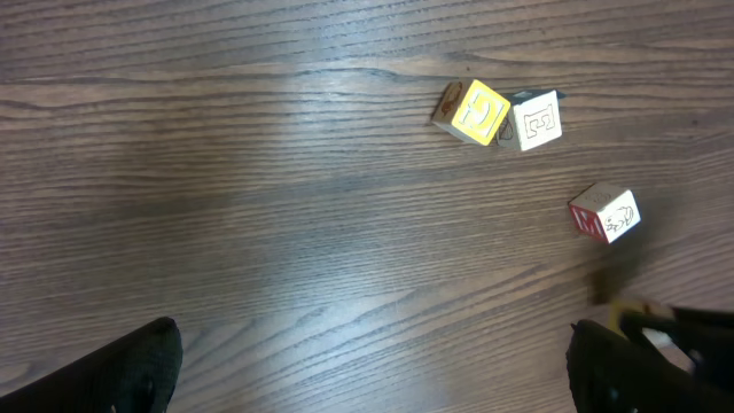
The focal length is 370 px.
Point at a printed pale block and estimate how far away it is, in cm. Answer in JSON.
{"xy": [531, 125], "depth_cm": 23.1}
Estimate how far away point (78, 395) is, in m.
0.061
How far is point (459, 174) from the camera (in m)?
0.264
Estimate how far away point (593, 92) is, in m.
0.270
